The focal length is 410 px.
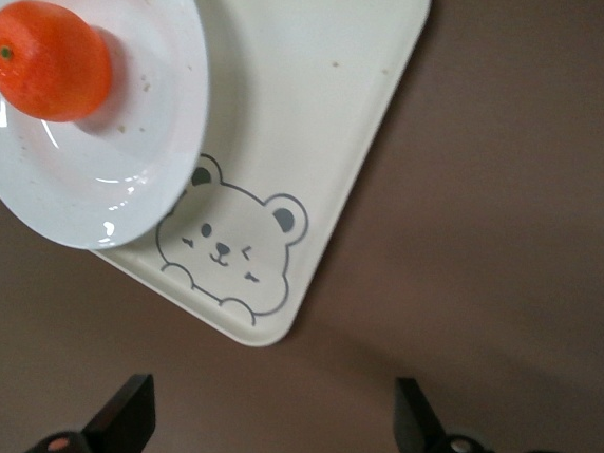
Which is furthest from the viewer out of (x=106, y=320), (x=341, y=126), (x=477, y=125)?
(x=106, y=320)

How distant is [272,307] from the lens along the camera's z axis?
0.286m

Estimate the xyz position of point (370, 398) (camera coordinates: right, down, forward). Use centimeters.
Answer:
(4.7, 11.9, 27.7)

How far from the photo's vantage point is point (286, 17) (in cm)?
25.3

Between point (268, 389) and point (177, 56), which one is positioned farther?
point (268, 389)

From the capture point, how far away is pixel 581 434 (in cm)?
23.4

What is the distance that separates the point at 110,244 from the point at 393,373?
0.227 m

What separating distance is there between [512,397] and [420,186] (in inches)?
5.56

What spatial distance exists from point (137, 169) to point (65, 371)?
0.217 meters

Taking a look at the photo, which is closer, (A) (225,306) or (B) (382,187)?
(B) (382,187)

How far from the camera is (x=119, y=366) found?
355mm

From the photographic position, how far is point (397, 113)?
0.243 meters

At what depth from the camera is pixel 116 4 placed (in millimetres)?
277

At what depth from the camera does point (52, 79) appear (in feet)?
0.826

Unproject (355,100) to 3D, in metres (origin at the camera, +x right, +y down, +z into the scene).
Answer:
(0.032, -0.075, 0.246)

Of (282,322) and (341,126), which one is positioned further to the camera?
(282,322)

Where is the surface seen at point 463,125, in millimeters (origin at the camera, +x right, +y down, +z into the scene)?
(91, -57, 231)

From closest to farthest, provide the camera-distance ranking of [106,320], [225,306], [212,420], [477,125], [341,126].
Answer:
[477,125] < [341,126] < [225,306] < [212,420] < [106,320]

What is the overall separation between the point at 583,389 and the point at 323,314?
159 millimetres

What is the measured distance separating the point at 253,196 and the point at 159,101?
3.79 inches

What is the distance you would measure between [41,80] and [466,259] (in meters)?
0.278

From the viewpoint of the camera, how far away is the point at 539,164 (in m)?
0.221

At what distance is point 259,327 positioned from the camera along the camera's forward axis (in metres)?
0.293
